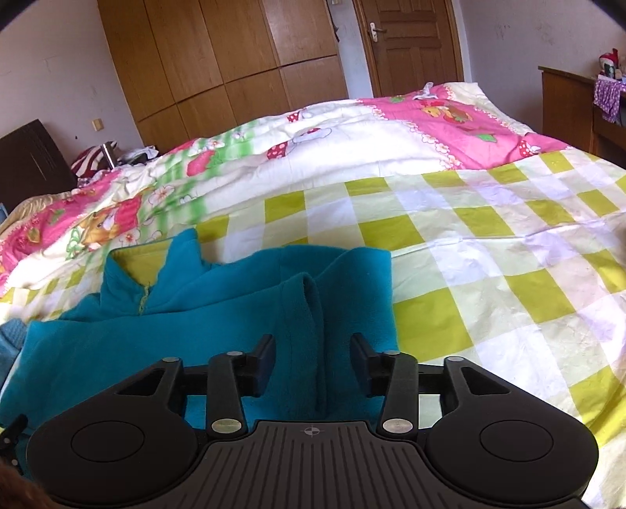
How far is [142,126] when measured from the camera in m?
1.873

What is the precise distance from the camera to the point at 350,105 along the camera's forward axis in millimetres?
891

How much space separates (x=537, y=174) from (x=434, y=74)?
2.490 metres

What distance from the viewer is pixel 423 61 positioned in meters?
1.972

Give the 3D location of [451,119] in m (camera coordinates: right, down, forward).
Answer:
(0.331, -0.362, 0.575)

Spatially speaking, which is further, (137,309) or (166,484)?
(137,309)

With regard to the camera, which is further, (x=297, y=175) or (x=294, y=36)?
(x=294, y=36)

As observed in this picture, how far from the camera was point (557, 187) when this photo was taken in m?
0.297

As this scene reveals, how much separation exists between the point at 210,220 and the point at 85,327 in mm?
234

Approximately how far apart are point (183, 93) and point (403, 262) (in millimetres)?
2237

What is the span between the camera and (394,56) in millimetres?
1963

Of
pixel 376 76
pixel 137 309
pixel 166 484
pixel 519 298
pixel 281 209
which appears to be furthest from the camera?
pixel 376 76

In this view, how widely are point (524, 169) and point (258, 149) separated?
1.796 feet

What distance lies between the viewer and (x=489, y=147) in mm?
380

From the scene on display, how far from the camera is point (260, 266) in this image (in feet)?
0.865

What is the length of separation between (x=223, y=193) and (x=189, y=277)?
211 mm

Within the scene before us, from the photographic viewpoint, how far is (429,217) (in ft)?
0.936

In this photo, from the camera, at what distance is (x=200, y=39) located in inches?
57.52

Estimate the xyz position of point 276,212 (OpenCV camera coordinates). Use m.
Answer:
(-0.046, -0.074, 0.368)

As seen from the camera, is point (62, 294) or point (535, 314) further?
point (62, 294)

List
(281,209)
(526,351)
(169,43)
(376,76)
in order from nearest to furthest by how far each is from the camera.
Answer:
(526,351), (281,209), (169,43), (376,76)

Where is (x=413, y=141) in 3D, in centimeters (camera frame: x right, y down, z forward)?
(15.3, -19.7, 39.7)

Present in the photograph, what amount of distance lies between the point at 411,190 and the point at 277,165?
0.214 m
